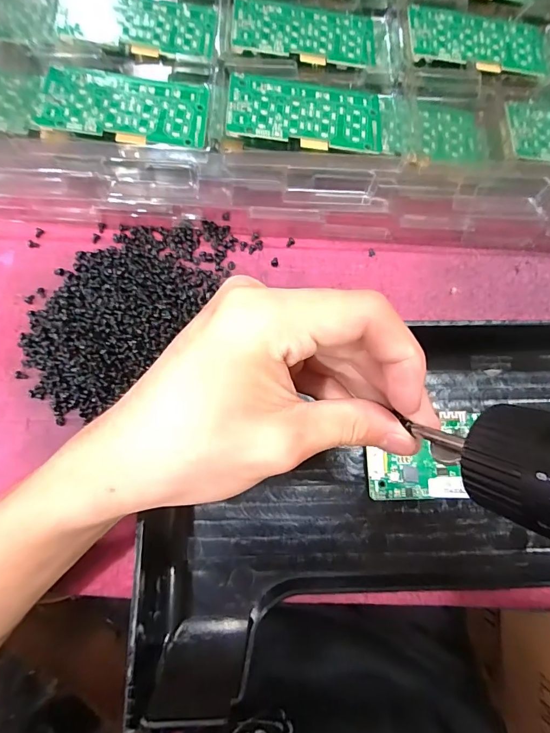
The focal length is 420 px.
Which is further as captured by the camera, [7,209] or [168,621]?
[7,209]

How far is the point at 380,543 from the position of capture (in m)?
0.240

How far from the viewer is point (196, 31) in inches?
10.65

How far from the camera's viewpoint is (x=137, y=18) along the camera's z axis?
267mm

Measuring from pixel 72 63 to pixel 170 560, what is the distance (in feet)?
0.976

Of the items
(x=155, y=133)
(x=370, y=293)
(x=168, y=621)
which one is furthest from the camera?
(x=155, y=133)

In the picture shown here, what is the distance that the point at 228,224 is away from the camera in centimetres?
28.8

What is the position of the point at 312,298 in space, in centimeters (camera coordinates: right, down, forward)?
(1.2, -2.2, 13.3)

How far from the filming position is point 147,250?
0.280 meters

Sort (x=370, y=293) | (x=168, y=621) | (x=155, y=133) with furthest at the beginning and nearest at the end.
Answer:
(x=155, y=133), (x=168, y=621), (x=370, y=293)

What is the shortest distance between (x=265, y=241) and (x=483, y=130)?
0.164m

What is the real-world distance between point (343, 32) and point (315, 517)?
31.3 cm

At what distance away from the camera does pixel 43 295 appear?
27.1cm

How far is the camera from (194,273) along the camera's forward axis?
0.278 m

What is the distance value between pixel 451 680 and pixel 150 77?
1.735ft

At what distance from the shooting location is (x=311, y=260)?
0.286 metres

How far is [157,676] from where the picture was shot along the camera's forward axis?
20.9 centimetres

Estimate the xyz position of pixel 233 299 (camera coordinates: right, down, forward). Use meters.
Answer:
(-0.013, -0.021, 0.131)

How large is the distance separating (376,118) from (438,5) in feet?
0.365

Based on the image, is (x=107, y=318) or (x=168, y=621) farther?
(x=107, y=318)

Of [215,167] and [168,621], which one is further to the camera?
[215,167]

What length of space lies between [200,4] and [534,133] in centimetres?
24.0

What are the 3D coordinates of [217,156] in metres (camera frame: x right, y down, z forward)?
(-0.034, -0.126, 0.247)
